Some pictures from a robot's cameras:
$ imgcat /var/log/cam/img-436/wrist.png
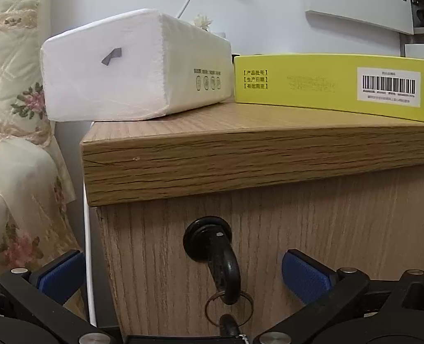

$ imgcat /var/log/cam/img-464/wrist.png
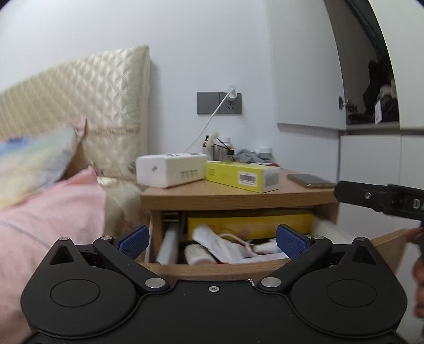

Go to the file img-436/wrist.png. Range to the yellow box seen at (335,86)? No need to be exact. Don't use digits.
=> twenty centimetres
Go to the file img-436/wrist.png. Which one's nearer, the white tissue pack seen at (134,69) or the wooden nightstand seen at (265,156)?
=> the wooden nightstand
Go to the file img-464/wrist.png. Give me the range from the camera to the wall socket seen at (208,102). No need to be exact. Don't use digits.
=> seventy-two centimetres
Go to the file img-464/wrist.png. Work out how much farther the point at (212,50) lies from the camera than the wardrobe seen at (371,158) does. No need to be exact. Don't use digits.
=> eleven centimetres
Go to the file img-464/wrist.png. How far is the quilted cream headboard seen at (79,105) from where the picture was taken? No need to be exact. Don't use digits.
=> fifty-five centimetres
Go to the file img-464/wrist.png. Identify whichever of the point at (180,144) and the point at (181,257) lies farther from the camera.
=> the point at (180,144)
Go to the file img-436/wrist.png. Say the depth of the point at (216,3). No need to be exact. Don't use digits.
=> fifty-three centimetres
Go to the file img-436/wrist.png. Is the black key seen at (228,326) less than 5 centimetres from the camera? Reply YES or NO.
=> NO
